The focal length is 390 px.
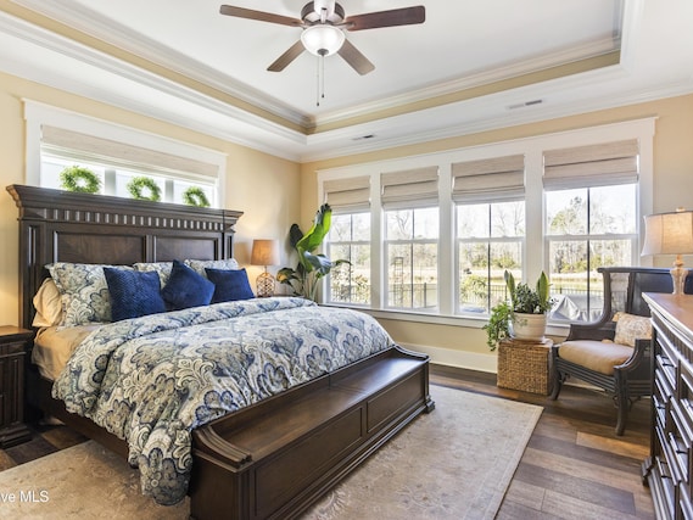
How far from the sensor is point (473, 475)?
227 centimetres

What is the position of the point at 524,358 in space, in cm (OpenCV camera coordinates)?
(162, 91, 366)

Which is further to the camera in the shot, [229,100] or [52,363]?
[229,100]

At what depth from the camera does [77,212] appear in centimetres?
318

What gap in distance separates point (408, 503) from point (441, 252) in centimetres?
308

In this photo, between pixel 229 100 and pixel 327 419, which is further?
pixel 229 100

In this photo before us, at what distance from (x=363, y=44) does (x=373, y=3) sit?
0.53 meters

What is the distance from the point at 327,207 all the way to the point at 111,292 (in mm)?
2859

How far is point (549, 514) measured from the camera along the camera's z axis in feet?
6.41

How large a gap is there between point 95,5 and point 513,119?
386 centimetres

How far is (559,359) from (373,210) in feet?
8.93

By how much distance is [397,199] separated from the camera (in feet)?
16.2

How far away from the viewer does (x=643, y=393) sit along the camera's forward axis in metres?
2.85

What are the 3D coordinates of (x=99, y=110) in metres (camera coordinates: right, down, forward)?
(-2.26, -1.37, 3.46)

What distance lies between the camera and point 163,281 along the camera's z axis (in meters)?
3.37

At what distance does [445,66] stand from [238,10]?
217 cm

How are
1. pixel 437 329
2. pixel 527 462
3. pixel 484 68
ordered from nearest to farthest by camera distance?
pixel 527 462, pixel 484 68, pixel 437 329

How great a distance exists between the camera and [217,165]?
4.53m

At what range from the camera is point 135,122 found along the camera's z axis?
3.75 meters

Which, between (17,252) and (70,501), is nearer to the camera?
(70,501)

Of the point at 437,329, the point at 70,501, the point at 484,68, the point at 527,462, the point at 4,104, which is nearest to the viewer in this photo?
the point at 70,501

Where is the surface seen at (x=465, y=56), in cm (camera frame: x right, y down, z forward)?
(107, -183, 357)

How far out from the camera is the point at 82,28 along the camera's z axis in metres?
2.89
